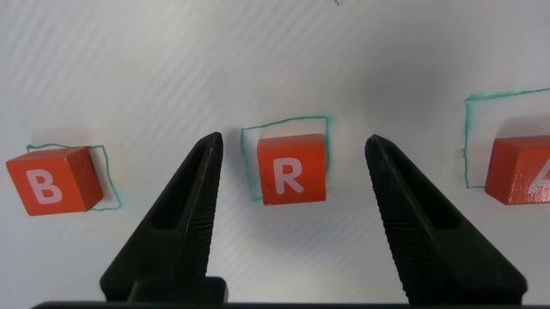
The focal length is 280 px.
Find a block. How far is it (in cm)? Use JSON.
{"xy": [520, 172], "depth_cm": 12.4}
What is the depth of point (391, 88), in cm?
12.7
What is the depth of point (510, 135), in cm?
13.4
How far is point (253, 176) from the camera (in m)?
0.142
